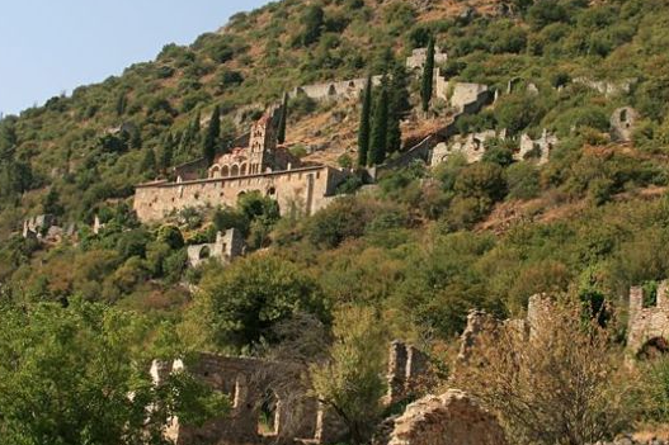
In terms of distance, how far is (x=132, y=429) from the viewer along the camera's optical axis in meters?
20.6

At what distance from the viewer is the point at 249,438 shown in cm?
2775

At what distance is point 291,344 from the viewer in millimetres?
39598

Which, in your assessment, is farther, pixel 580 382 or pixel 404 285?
pixel 404 285

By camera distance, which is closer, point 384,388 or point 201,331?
point 384,388

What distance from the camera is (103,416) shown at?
2004 cm

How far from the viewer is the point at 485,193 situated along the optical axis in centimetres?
7209

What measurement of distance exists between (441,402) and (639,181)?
172 ft

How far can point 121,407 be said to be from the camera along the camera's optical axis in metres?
20.3

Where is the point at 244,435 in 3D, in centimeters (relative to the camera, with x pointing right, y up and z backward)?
(-232, -551, -2763)

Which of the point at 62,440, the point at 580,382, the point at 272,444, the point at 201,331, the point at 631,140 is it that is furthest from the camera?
the point at 631,140

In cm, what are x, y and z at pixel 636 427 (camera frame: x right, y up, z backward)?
(738, -503, -2568)

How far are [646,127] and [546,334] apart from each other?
5096 cm

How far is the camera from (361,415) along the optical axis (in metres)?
30.9

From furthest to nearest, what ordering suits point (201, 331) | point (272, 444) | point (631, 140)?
point (631, 140) → point (201, 331) → point (272, 444)

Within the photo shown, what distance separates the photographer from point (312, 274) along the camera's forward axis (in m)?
56.7

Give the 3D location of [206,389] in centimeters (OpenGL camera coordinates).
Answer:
(-281, -368, -2352)

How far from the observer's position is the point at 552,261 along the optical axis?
1947 inches

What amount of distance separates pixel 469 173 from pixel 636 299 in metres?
35.9

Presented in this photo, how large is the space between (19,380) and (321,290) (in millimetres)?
29822

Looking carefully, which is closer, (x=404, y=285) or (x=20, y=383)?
(x=20, y=383)

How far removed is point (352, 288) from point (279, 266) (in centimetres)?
765

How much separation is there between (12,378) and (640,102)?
65.8 meters
